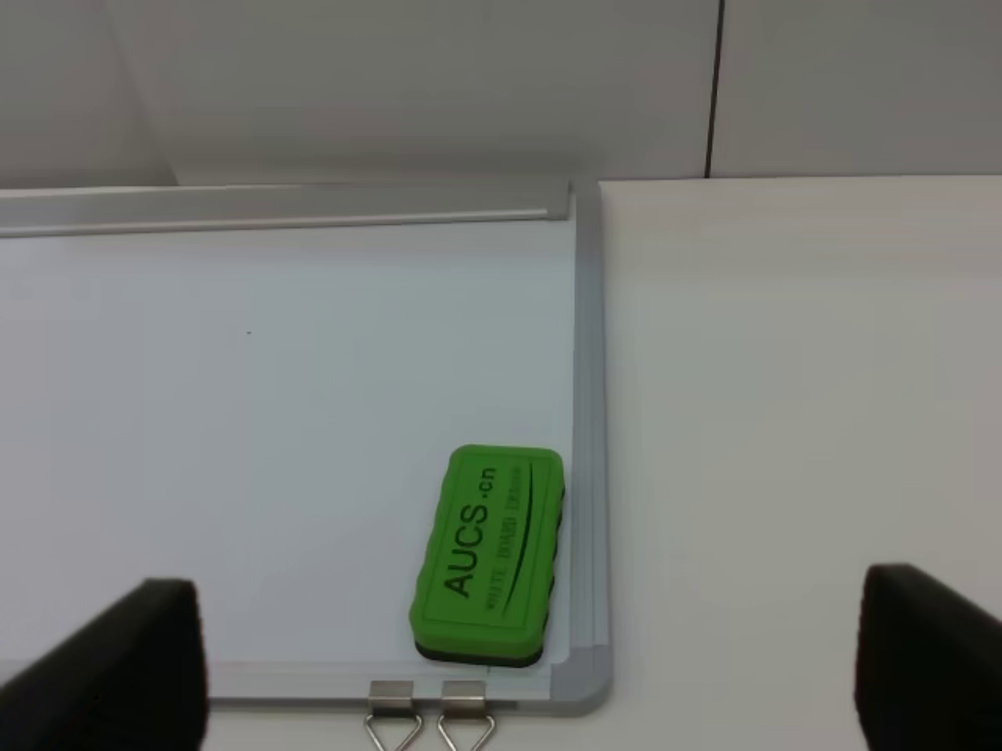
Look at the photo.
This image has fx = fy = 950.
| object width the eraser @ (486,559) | 58 millimeters |
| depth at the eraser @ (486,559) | 422 millimeters |
